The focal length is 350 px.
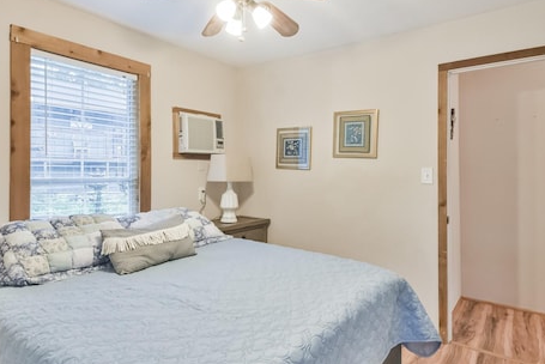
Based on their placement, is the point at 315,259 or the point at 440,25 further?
the point at 440,25

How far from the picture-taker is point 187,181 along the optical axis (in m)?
3.26

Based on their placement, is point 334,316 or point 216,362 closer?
point 216,362

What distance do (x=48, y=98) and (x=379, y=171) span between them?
8.10 feet

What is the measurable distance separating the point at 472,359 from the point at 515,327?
0.76 m

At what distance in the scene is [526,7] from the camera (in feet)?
7.18

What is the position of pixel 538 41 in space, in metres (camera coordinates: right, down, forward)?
(1.72, -0.91, 2.16)

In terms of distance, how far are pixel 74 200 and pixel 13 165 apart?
458 millimetres

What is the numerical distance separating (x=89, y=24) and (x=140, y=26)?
14.3 inches

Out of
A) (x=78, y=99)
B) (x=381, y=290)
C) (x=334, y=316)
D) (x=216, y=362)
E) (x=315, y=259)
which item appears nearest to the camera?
(x=216, y=362)

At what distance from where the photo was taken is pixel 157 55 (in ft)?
9.73

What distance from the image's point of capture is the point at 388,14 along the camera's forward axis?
7.90 feet

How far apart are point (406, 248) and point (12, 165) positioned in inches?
109

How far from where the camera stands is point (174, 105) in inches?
123

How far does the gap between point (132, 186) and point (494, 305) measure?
3.40m

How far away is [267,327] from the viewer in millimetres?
1267

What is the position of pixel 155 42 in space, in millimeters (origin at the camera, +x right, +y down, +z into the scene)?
(-985, -1180, 2939)

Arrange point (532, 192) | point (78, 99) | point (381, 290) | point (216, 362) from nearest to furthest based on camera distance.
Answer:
point (216, 362)
point (381, 290)
point (78, 99)
point (532, 192)

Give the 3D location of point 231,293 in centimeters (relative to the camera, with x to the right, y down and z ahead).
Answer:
(-18, 50, 159)

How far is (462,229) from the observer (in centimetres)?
338

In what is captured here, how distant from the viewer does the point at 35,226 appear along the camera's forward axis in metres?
1.99

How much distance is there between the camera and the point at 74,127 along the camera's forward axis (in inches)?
99.2
